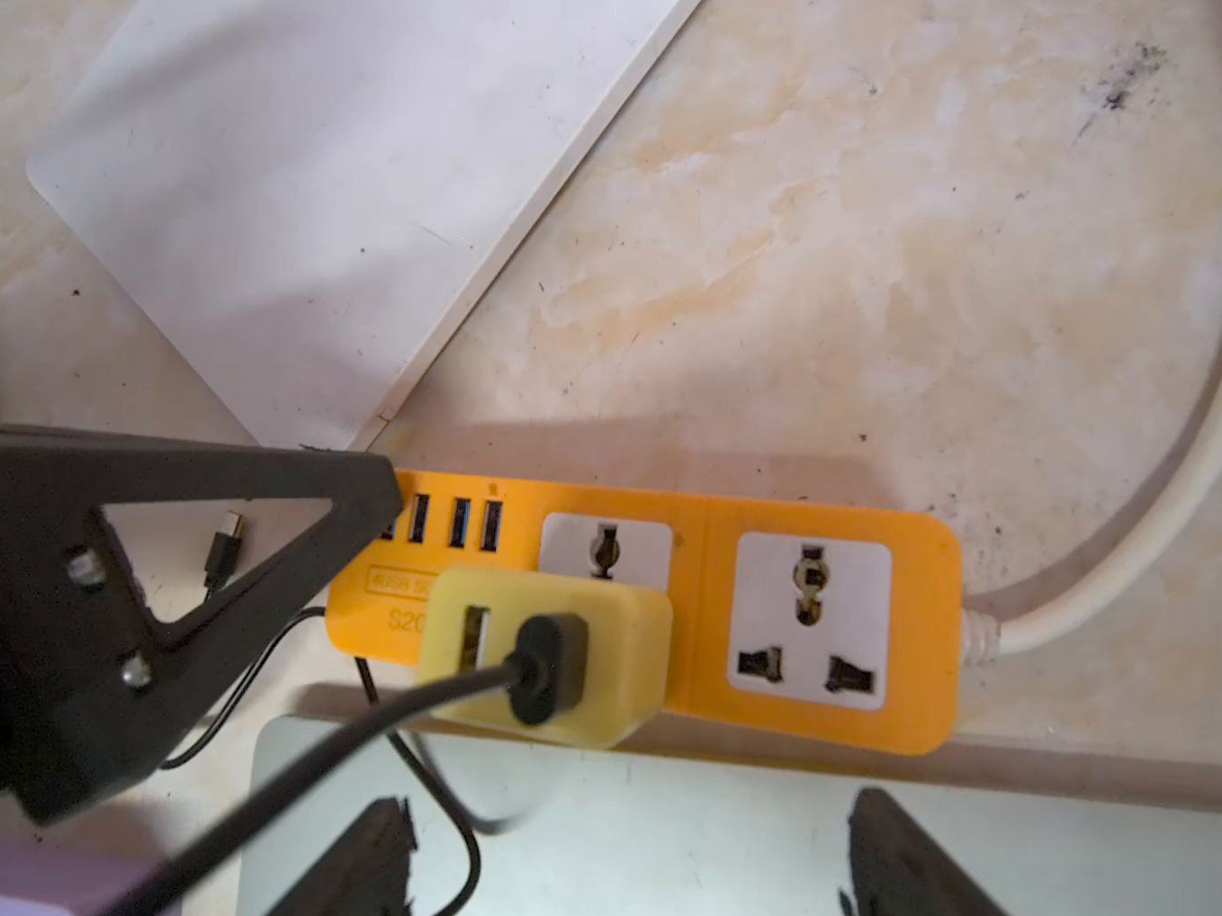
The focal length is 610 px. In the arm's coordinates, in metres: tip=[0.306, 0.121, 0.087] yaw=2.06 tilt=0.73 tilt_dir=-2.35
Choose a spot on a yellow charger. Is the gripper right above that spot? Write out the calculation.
Yellow charger: at (627, 659)
Spot straight below the gripper: (689, 773)
Offset right in the image ≈ 0.001 m
Offset up in the image ≈ 0.027 m
Image right, in the arm's axes = (cos(yaw), sin(yaw)) = (cos(2.06), sin(2.06)) = (-0.470, 0.883)
Image up, in the arm's axes = (-sin(yaw), cos(yaw)) = (-0.883, -0.470)
Move = offset right * image right + offset up * image up = 0.001 * (-0.470, 0.883) + 0.027 * (-0.883, -0.470) = (-0.024, -0.012) m
New position = tip + move = (0.306, 0.121) + (-0.024, -0.012) = (0.282, 0.109) m
Length of the move = sqrt((-0.024)^2 + (-0.012)^2) = 0.027 m
Lined up (within 0.02 m)? 0.027 >= 0.02, so no
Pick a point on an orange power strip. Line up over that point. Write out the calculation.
Orange power strip: at (695, 616)
Spot straight below the gripper: (689, 773)
Offset right in the image ≈ 0.005 m
Offset up in the image ≈ 0.036 m
Image right, in the arm's axes = (cos(yaw), sin(yaw)) = (cos(2.06), sin(2.06)) = (-0.470, 0.883)
Image up, in the arm's axes = (-sin(yaw), cos(yaw)) = (-0.883, -0.470)
Move = offset right * image right + offset up * image up = 0.005 * (-0.470, 0.883) + 0.036 * (-0.883, -0.470) = (-0.034, -0.013) m
New position = tip + move = (0.306, 0.121) + (-0.034, -0.013) = (0.272, 0.108) m
Length of the move = sqrt((-0.034)^2 + (-0.013)^2) = 0.036 m
Lined up already (within 0.02 m)? 0.036 >= 0.02, so no
